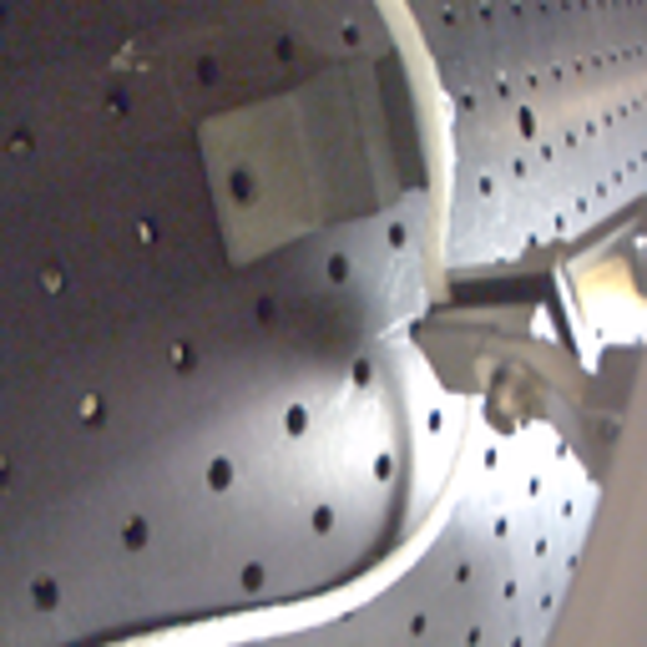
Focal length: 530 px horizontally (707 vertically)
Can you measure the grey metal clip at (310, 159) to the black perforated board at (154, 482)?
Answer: Approximately 73mm.
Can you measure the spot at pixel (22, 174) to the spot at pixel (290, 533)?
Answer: Approximately 97mm.
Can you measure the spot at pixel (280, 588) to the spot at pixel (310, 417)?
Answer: Approximately 37mm.
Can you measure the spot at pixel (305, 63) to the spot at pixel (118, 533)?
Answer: Approximately 105mm.
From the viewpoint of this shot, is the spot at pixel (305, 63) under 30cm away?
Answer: Yes.
